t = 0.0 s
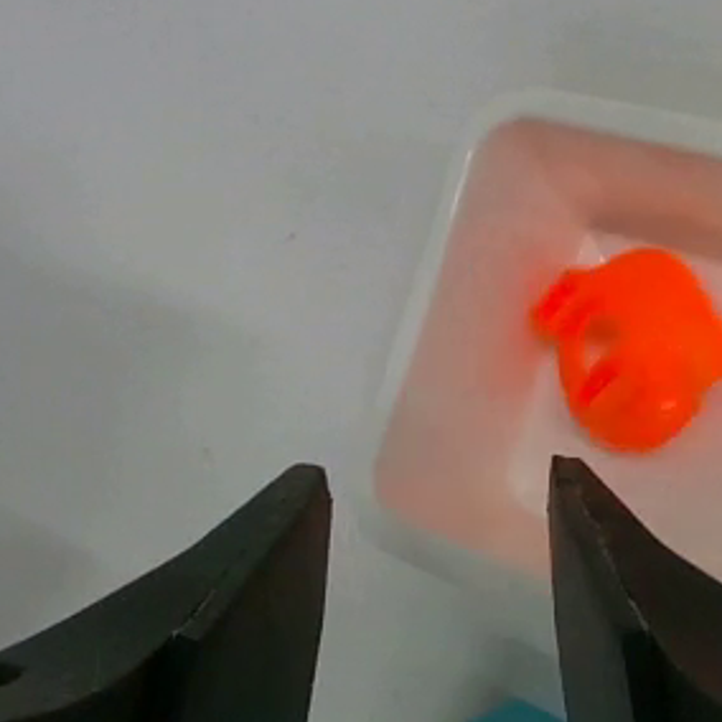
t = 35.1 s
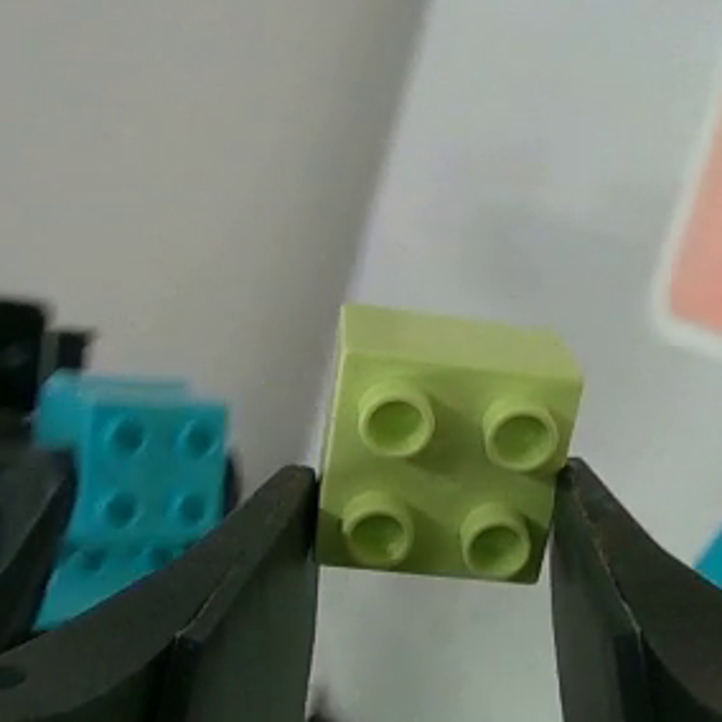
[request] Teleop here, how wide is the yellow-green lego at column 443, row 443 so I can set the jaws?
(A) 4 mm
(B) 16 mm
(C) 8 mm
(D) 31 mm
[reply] (D)
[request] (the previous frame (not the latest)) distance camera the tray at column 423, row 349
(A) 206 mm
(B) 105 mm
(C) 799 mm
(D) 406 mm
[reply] (A)
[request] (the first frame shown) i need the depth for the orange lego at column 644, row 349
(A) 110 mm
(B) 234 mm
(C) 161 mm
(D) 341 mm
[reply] (B)
